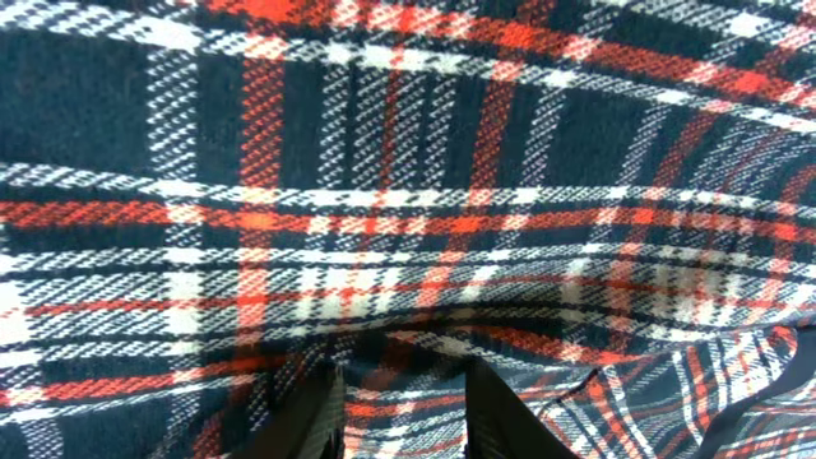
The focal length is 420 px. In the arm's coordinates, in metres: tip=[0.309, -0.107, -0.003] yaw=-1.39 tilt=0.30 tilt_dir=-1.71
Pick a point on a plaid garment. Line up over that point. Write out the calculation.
Plaid garment: at (389, 189)
Spot straight below the gripper: (406, 377)
Error right in the picture ≈ -0.004 m
Error up in the picture ≈ 0.047 m
Picture right, in the arm's axes = (cos(yaw), sin(yaw)) = (cos(-1.39), sin(-1.39)) = (0.180, -0.984)
Picture up, in the arm's axes = (-sin(yaw), cos(yaw)) = (0.984, 0.180)
Move = error right · picture right + error up · picture up = -0.004 · (0.180, -0.984) + 0.047 · (0.984, 0.180) = (0.046, 0.012) m
New position = tip + move = (0.309, -0.107) + (0.046, 0.012) = (0.355, -0.095) m
Length of the move = √(0.046² + 0.012²) = 0.048 m
Lined up before moving (within 0.02 m)? 0.048 ≥ 0.02, so no
